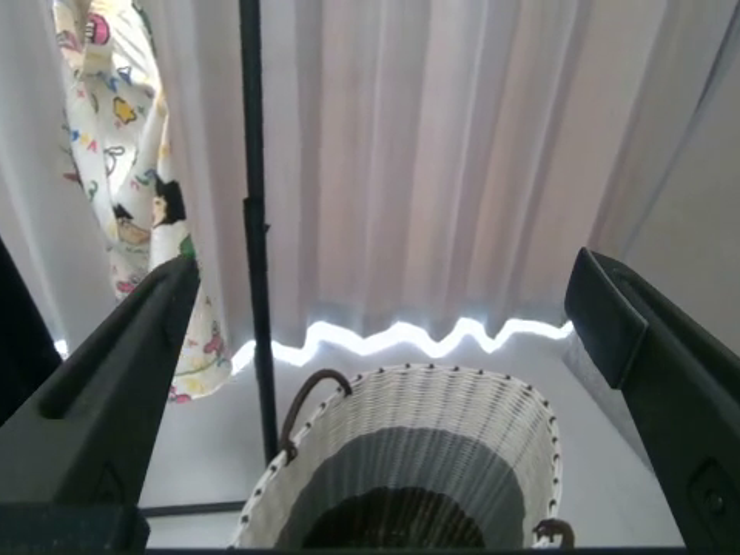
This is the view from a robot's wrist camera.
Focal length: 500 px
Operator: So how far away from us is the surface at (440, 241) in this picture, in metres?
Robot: 1.46
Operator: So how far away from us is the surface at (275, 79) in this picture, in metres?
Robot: 1.12
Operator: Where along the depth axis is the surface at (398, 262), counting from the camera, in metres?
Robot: 1.49
